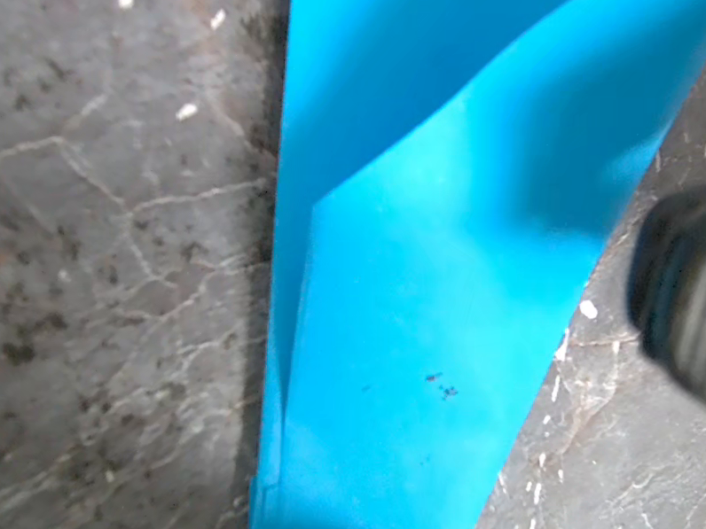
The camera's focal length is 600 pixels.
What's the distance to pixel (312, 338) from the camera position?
83 mm.
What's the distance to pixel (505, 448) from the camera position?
97 mm.
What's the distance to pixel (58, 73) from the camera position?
72 mm.
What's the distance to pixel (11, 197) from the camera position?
71 mm.
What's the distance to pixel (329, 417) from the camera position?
85 mm.
